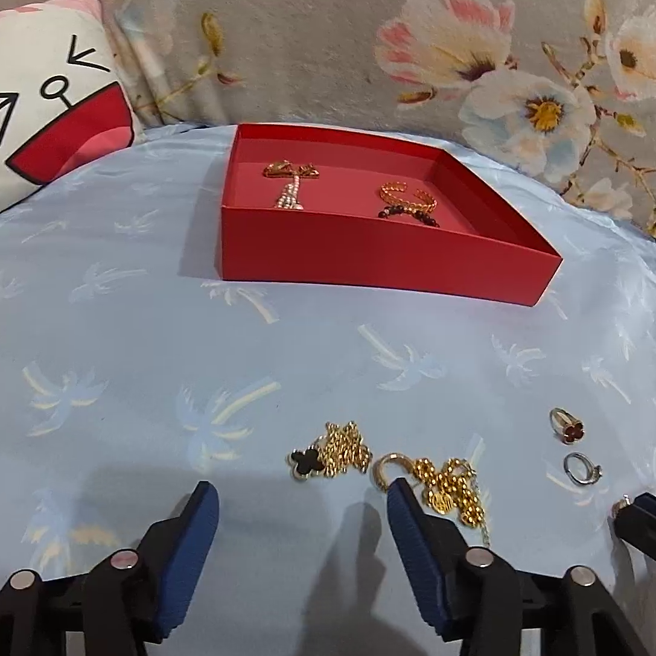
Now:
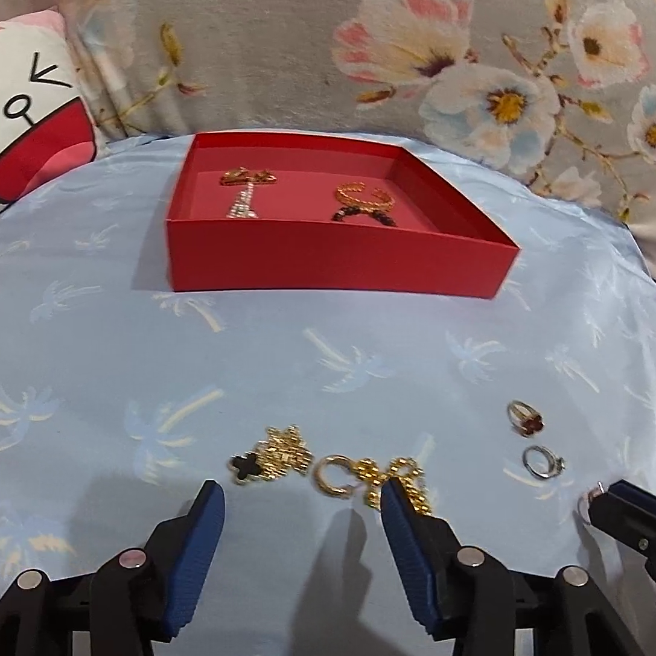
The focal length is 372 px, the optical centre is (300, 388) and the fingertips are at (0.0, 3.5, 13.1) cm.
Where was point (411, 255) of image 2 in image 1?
[456, 257]
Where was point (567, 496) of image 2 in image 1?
[603, 503]
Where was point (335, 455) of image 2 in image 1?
[394, 453]
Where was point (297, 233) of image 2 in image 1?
[345, 228]
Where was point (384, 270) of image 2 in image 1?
[433, 271]
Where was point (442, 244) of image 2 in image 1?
[486, 248]
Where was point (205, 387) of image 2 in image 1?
[260, 378]
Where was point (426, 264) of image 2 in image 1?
[473, 268]
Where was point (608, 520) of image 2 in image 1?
[631, 531]
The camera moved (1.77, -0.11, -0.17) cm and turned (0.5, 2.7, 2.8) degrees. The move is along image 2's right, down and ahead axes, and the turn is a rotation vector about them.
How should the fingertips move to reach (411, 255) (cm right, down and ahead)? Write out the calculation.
Same point in image 1: (456, 257)
Lens distortion: too large to triangulate
Depth by eye ≈ 22.0 cm
Right of the camera ≈ 7.1 cm
Down from the camera ≈ -8.5 cm
From the fingertips = (right, down, depth) - fingertips = (7.1, -8.5, 22.0) - (0.0, 3.5, 13.1) = (7.1, -12.0, 8.9) cm
If I closed now, would that point be between the fingertips? no
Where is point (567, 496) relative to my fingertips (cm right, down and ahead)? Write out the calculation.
Same point in image 1: (603, 503)
Lens distortion: too large to triangulate
Depth by eye ≈ 15.0 cm
Right of the camera ≈ 13.8 cm
Down from the camera ≈ 5.6 cm
From the fingertips = (right, down, depth) - fingertips = (13.8, 5.6, 15.0) - (0.0, 3.5, 13.1) = (13.8, 2.1, 1.9) cm
If I closed now, would that point be between the fingertips? no
